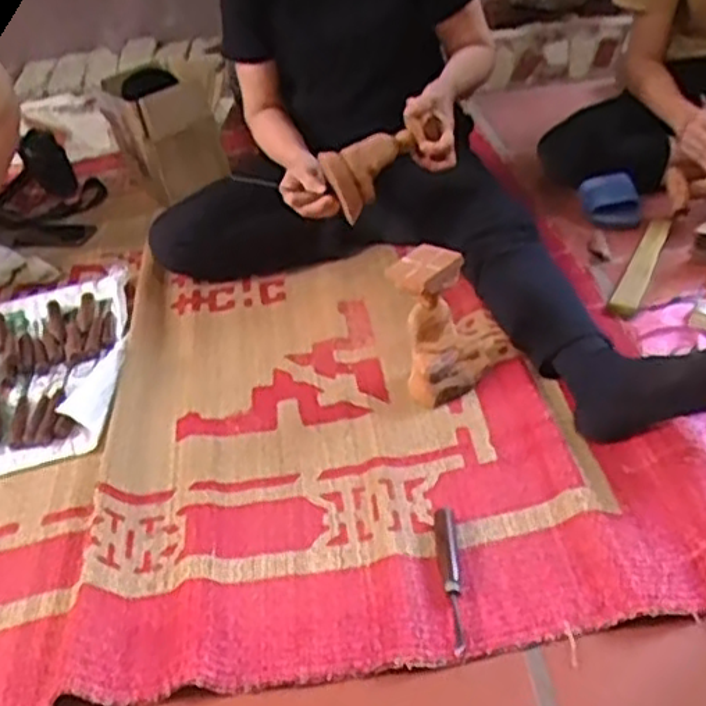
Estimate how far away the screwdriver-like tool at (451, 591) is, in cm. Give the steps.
Opposite edges: (443, 507), (459, 656)
True span across the line of sight ≈ 15.2 cm
Span in the image = √((459 - 443)² + (656 - 507)²) = 150 px
Focal length ≈ 820 px
Depth = focal length × true span / span in the image = 820 × 15.2 / 150 = 83.1 cm
